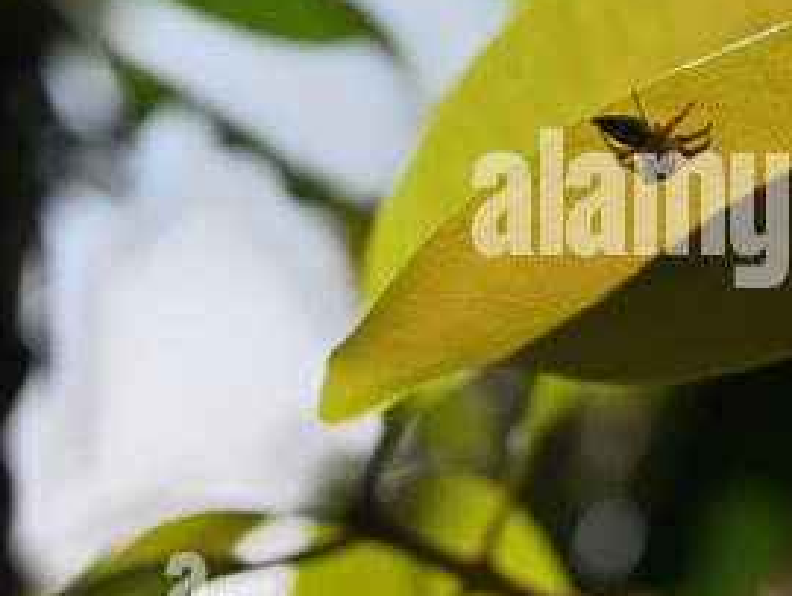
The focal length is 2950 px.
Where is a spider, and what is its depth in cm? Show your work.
Pixel: (649, 133)
Edges: (599, 133), (708, 136)
Size in pixels = sqrt((708 - 599)**2 + (136 - 133)**2) = 109 px
Physical size ~ 1.1 cm
Depth = focal length * physical size / size in pixels = 2950 * 1.1 / 109 = 29.8 cm
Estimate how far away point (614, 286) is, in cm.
28.4
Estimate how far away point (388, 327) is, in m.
0.278
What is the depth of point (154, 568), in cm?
33.2
